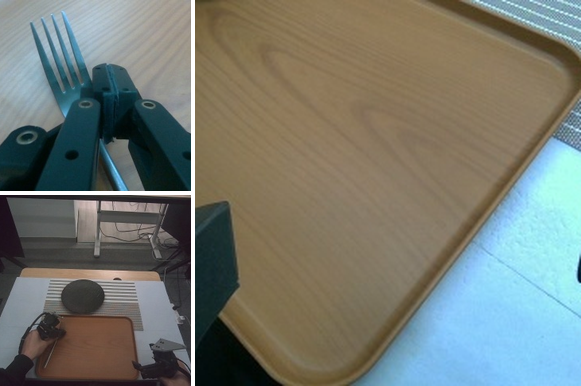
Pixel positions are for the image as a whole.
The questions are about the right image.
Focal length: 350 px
In camera coordinates, the tray located at <356, 144> has a depth of 219 mm.
The surface at <355, 215> lies at roughly 196 mm from the camera.
Checking the surface at <511, 106> against the surface at <253, 258>, the one with less depth is the surface at <253, 258>.
Relative to the camera, the surface at <556, 325> sits at a depth of 170 mm.
The surface at <534, 118> has a depth from the camera of 223 mm.
As far as I can tell, the surface at <554, 288> is 178 mm from the camera.
The picture puts the surface at <316, 316> at a depth of 171 mm.
The distance of the surface at <253, 258> from the tray located at <356, 144> is about 91 mm.
